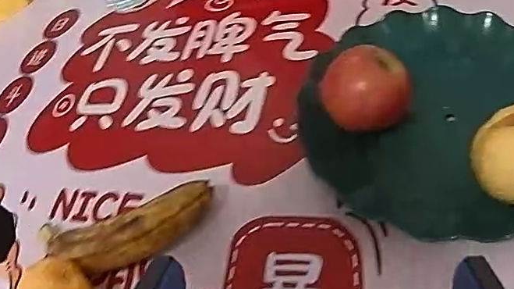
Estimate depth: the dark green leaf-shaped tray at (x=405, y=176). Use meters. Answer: Approximately 0.339 m.
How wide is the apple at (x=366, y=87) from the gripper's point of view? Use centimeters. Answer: Roughly 6.7 cm.
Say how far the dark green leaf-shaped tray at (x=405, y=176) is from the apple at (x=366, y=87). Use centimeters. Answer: Estimated: 6.9 cm.
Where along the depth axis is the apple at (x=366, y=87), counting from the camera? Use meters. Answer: It's 0.338 m away.
